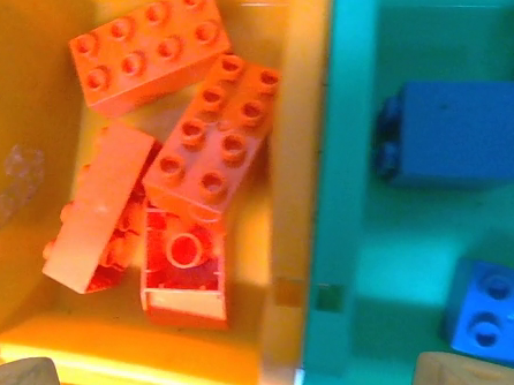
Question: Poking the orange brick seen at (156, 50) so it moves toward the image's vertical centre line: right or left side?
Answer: Left.

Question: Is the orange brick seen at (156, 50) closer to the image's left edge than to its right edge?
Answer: Yes.

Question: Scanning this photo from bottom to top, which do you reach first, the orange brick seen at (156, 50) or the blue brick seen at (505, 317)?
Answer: The blue brick.

